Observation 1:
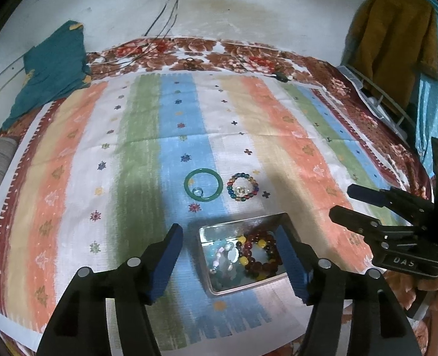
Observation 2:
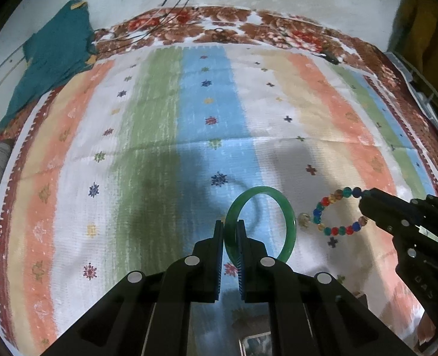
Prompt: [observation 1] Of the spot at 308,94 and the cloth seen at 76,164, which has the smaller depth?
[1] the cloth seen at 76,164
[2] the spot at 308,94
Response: [1] the cloth seen at 76,164

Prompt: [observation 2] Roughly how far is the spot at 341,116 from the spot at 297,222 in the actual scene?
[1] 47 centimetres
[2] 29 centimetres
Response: [2] 29 centimetres

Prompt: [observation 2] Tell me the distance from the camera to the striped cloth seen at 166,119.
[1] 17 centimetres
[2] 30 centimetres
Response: [2] 30 centimetres

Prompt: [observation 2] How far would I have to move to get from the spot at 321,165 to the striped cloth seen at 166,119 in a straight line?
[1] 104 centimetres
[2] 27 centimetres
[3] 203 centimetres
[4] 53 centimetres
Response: [2] 27 centimetres

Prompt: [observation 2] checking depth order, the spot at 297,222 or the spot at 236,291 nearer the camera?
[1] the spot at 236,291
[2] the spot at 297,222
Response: [1] the spot at 236,291

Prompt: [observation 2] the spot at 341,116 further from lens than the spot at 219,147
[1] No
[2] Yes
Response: [2] Yes

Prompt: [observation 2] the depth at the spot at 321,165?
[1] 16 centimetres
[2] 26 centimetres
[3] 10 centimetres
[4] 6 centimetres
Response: [2] 26 centimetres

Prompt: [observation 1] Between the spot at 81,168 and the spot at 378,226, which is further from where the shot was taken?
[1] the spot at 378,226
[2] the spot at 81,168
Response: [2] the spot at 81,168

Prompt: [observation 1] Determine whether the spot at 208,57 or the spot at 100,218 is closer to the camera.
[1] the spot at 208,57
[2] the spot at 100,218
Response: [2] the spot at 100,218

